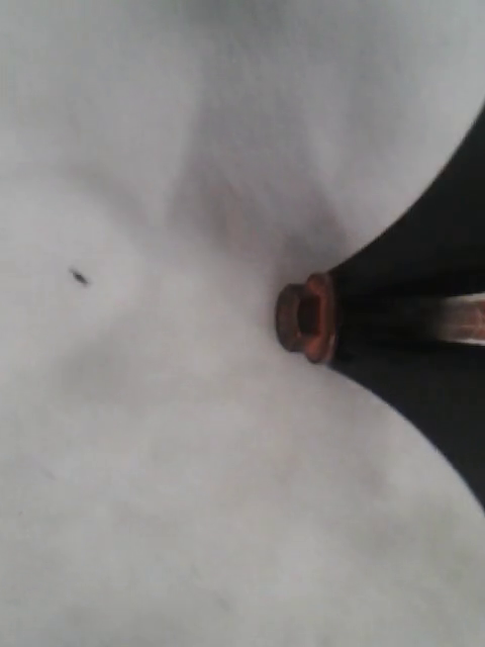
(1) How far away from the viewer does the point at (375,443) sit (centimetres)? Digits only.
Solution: 12.2
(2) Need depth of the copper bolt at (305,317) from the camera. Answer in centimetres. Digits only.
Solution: 10.7
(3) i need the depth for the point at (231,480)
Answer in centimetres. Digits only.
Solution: 11.5
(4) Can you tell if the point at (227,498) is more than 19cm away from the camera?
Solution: no
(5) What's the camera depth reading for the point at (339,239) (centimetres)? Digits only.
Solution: 12.5
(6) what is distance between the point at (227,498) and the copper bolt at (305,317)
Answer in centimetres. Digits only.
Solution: 4.5
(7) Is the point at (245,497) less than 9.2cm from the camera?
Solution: no
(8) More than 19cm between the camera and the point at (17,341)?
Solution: no
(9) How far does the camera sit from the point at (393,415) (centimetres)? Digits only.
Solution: 12.3
